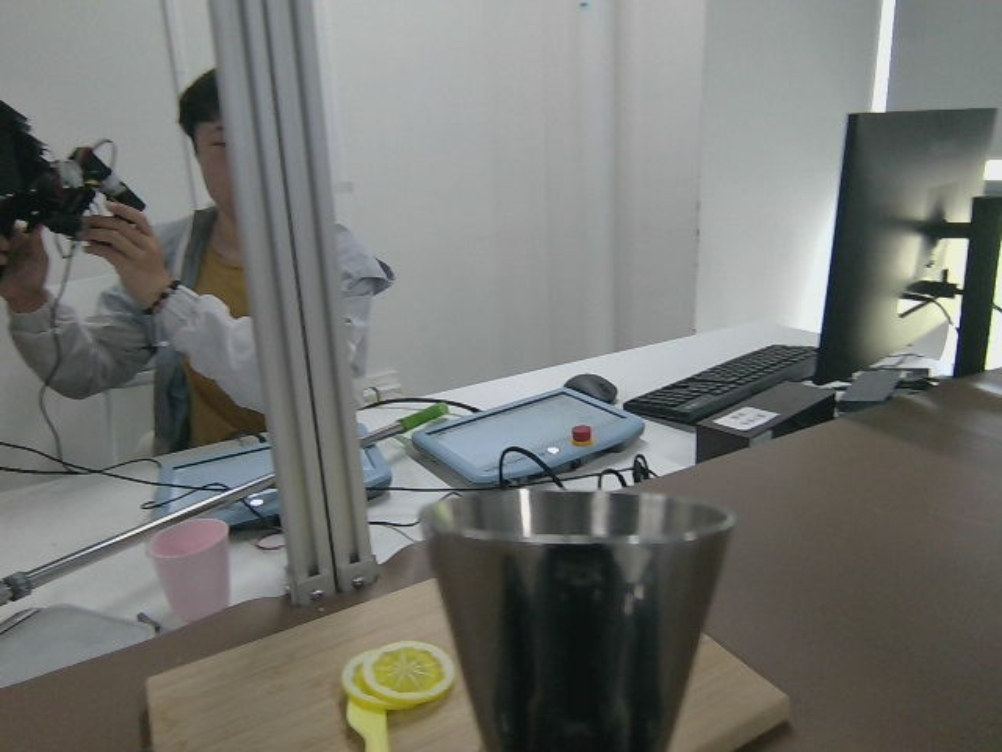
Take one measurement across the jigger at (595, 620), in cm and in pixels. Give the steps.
Actual span ~ 7.6 cm
Opposite edges: (448, 620), (705, 620)
Span in pixels = 705 - 448 = 257 px
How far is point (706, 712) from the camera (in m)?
0.42
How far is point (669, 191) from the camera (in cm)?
238.7
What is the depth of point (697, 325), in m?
2.43
